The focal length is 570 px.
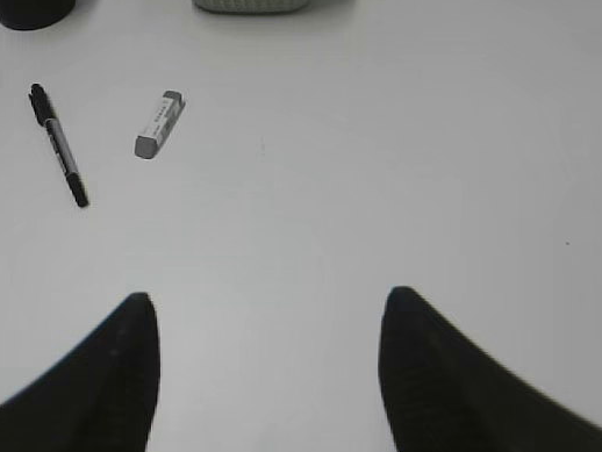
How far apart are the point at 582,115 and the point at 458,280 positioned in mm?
179

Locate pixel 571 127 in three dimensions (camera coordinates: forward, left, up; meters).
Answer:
(0.436, -0.201, 0.074)

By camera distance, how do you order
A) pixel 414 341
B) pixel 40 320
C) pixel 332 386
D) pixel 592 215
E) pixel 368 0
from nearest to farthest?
pixel 414 341 < pixel 332 386 < pixel 40 320 < pixel 592 215 < pixel 368 0

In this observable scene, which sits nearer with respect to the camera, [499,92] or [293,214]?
[293,214]

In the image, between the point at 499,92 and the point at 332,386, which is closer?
the point at 332,386

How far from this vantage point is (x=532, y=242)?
383mm

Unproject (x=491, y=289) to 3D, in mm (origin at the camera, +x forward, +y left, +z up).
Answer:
(365, -119, -40)

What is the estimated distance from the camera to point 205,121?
454mm

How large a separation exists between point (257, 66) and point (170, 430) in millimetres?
303

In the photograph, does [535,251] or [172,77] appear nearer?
[535,251]

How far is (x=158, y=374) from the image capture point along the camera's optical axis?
12.1cm

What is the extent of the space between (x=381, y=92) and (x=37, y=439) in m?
0.428

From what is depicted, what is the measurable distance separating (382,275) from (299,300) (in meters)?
0.057

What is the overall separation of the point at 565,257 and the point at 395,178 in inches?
4.76

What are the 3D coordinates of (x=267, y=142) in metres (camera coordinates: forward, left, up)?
(0.439, 0.026, 0.065)

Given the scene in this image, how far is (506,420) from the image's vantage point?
0.075 meters

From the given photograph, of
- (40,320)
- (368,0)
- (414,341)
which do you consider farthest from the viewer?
(368,0)

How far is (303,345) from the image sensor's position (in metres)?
0.347

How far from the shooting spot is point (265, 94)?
468 millimetres

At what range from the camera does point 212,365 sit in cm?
34.2

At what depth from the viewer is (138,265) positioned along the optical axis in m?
0.382

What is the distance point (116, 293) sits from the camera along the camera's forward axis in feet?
1.216

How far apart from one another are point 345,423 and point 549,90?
30.7 cm
